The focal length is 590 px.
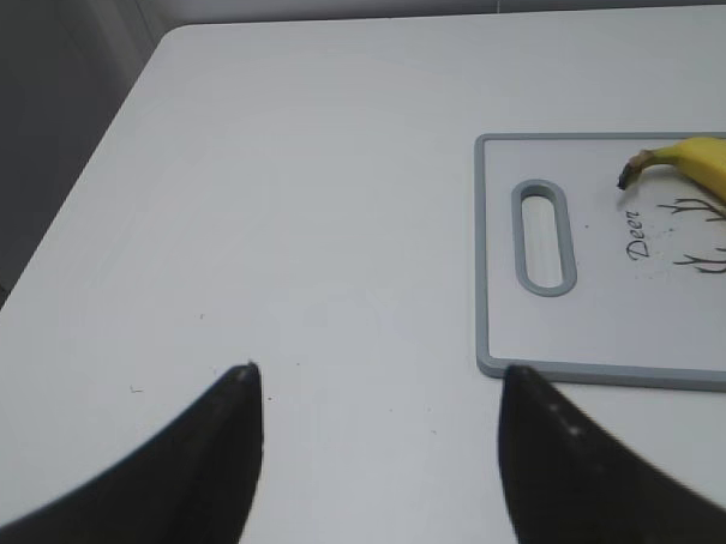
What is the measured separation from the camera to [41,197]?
92.3 cm

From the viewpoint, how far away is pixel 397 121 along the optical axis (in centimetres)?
53.7

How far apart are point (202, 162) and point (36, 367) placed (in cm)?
21.8

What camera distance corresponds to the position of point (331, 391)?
1.231 feet

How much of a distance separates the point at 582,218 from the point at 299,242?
0.214m

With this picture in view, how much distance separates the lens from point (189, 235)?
0.476 metres

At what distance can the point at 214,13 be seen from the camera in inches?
27.22

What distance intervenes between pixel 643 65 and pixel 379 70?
250 mm

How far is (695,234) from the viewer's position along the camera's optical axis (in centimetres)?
41.3

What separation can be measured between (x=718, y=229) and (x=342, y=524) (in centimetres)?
32.1

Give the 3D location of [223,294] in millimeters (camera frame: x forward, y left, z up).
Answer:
(434, 102, -16)

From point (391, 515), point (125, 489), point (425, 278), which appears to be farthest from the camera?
point (425, 278)

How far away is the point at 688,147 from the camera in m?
0.431

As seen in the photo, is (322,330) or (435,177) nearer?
(322,330)

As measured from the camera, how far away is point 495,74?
564 mm

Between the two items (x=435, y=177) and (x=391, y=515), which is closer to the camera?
(x=391, y=515)

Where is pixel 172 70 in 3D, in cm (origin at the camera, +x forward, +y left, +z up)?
(63.5, 20.6, 21.9)

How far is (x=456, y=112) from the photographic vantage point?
0.535 metres

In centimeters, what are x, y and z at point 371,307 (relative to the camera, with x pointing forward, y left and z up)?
(41.1, -0.6, -2.5)

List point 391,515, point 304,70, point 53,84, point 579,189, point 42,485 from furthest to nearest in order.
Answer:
point 53,84 → point 304,70 → point 579,189 → point 42,485 → point 391,515

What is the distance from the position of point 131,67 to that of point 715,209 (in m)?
0.727

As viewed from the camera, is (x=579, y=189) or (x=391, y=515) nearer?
(x=391, y=515)

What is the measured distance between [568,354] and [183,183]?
346 mm
